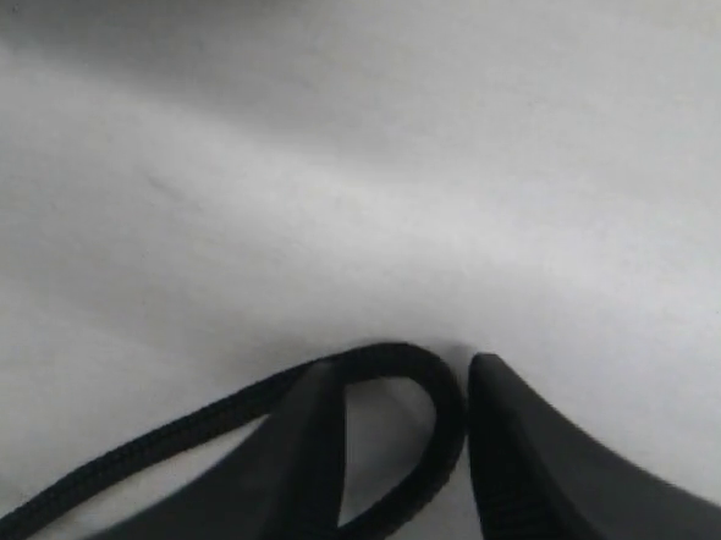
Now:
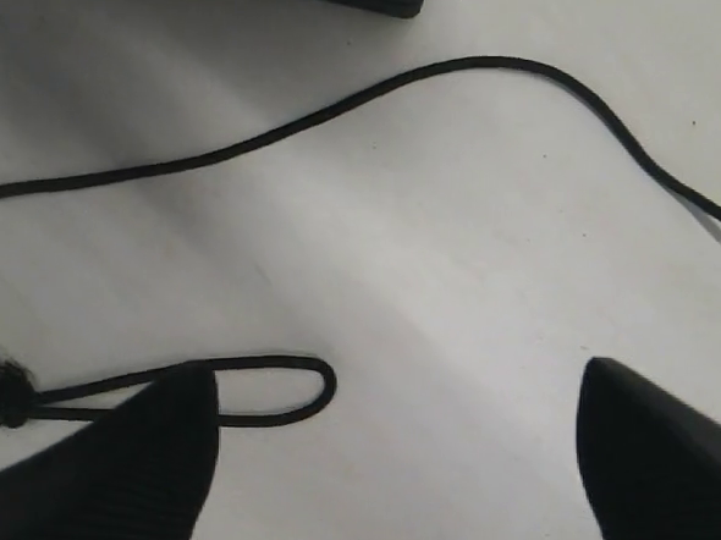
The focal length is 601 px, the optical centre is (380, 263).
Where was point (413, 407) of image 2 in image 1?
[714, 387]
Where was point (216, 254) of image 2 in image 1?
[82, 187]
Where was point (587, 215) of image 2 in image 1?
out of view
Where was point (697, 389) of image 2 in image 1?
out of view
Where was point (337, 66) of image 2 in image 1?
out of view
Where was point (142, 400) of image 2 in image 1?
on the gripper
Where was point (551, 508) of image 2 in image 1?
out of view
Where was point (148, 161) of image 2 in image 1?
out of view
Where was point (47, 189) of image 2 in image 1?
out of view
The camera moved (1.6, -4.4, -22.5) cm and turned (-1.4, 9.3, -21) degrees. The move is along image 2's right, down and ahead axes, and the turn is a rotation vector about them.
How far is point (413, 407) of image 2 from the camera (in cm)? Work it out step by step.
Match in image 1: (714, 387)
Lens distortion: small
With the camera's turn undone = (714, 387) rotated by (1.4, -9.3, 21) degrees = (539, 451)
Disparity in x = 539 − 413 = 126 px
Pixels from centre = 539 − 380 = 159 px
Depth = (focal length × move right − pixels from centre × move ahead) / disparity = (601 × 1.6 − 159 × (-22.5)) / 126 = (961.6 − (-3577.5)) / 126 = 4539.1 / 126 = 36.0 cm
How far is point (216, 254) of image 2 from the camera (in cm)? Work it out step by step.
Match in image 1: (82, 187)
Lens distortion: small
With the camera's turn undone = (82, 187) rotated by (1.4, -9.3, 21) degrees = (6, 33)
Disparity in y = 33 − 254 = -221 px
Pixels from centre = 33 − 263 = -230 px
Depth = (focal length × move down − pixels from centre × move ahead) / disparity = (601 × (-4.4) − (-230) × (-22.5)) / (-221) = (-2644.4 − 5175) / (-221) = -7819.4 / (-221) = 35.4 cm
